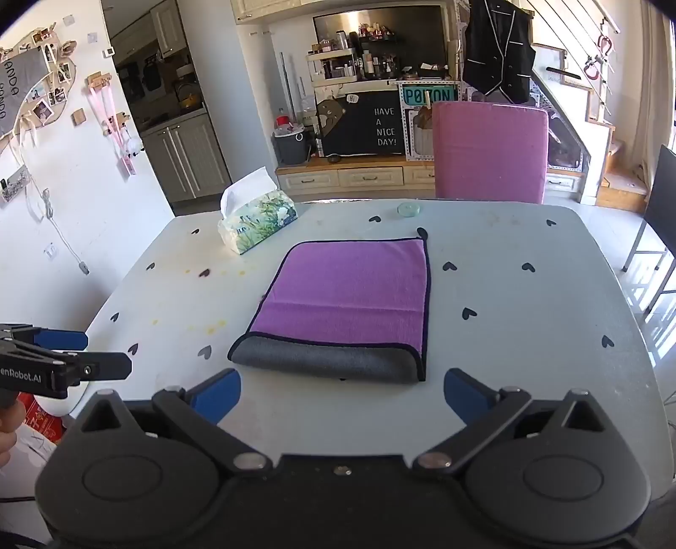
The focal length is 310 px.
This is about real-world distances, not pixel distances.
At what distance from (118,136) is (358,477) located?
4.786 ft

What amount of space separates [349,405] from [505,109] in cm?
184.8

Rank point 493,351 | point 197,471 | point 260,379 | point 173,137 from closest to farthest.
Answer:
point 197,471 → point 493,351 → point 260,379 → point 173,137

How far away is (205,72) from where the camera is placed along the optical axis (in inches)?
67.02

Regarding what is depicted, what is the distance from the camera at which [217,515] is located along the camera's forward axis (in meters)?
0.040

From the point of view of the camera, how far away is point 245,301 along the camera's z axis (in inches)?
22.38

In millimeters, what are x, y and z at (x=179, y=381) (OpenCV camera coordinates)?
(-274, 148, 455)

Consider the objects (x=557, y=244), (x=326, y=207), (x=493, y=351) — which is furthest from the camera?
(x=326, y=207)

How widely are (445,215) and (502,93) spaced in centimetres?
151.7

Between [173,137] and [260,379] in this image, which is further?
[173,137]

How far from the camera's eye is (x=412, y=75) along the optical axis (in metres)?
1.776

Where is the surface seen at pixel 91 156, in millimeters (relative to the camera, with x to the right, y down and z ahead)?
(-994, -532, 838)

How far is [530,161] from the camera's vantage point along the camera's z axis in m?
1.588

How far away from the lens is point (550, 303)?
44.9cm

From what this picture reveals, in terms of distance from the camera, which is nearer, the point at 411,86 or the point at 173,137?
the point at 411,86

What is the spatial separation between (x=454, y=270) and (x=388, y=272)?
121 millimetres

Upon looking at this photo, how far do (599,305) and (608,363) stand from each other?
0.125m

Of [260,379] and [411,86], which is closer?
[260,379]

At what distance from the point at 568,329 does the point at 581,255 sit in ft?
0.710

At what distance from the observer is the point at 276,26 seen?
176.2cm

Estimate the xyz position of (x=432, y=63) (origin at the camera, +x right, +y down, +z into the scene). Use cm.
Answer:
(63.8, -167.4, 177.9)

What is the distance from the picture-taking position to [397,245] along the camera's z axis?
1.986 feet

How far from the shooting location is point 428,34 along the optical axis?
1.643 meters
